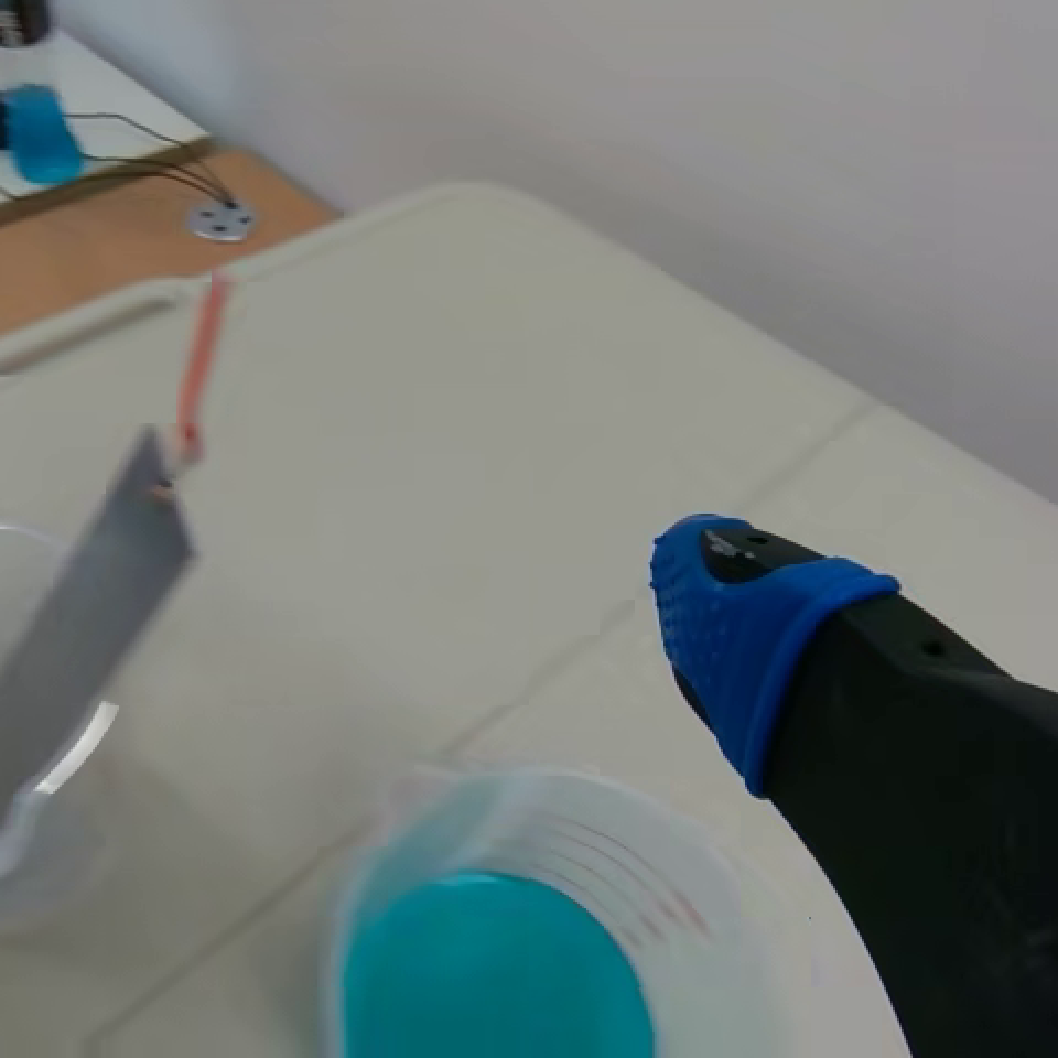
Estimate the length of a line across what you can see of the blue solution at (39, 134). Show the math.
True span ≈ 6.1 cm
Endpoints: (9, 146), (66, 124)
Span in pixels = sqrt((66 - 9)^2 + (146 - 124)^2) = 61 px
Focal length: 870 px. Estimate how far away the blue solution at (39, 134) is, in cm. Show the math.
Distance = focal length * true span / span in pixels = 870 * 6.1 / 61 = 87.0 cm
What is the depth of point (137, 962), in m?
0.24
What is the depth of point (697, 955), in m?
0.19
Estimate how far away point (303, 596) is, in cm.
32.6
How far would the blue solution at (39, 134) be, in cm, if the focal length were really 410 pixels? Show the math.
Distance = focal length * true span / span in pixels = 410 * 6.1 / 61 = 41.0 cm
